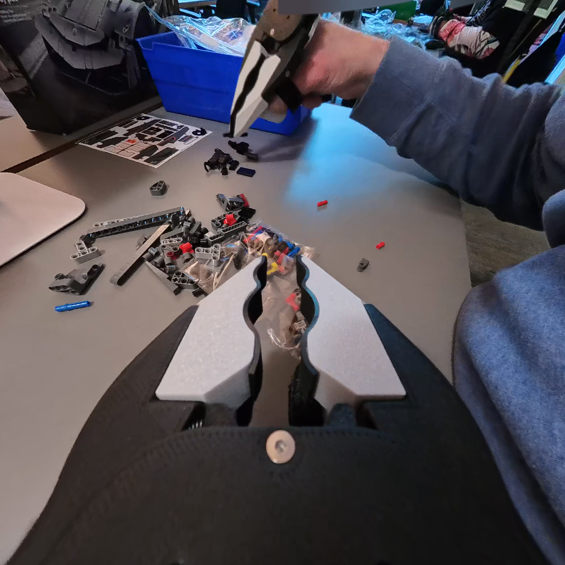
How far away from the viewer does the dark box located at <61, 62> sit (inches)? 14.1
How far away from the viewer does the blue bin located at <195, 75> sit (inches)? 16.0
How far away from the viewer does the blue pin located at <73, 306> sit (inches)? 7.9
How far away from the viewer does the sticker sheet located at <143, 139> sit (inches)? 15.8
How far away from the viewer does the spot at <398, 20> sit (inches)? 72.0
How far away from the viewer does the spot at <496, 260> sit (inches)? 54.1
